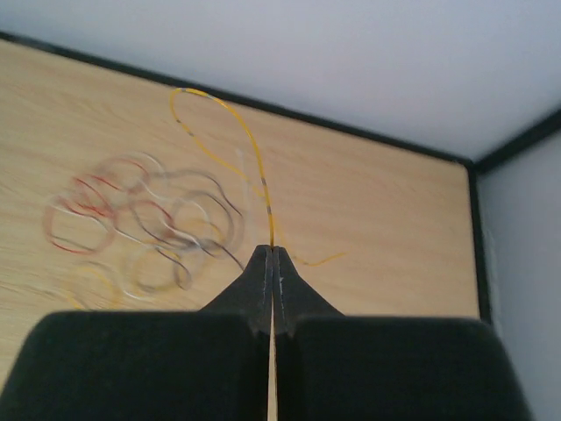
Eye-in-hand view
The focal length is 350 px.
Query: Please tell me the depth of the surface at (129, 104) as seen from the camera.
[A] 0.10 m
[B] 0.18 m
[C] 0.56 m
[D] 0.32 m
Result: [C]
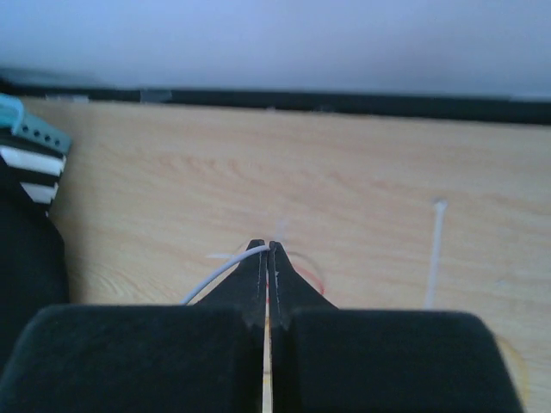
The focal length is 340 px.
Query: Please tell me the depth of the surface at (437, 195) as seen from the camera.
[A] 0.58 m
[B] 1.03 m
[C] 0.18 m
[D] 0.33 m
Result: [D]
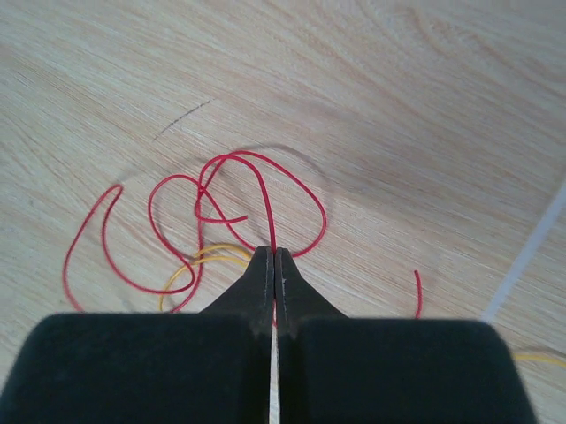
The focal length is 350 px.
Query: Please tell me the depth of the surface at (546, 87) as seen from the camera.
[A] 0.09 m
[B] 0.31 m
[C] 0.17 m
Result: [C]
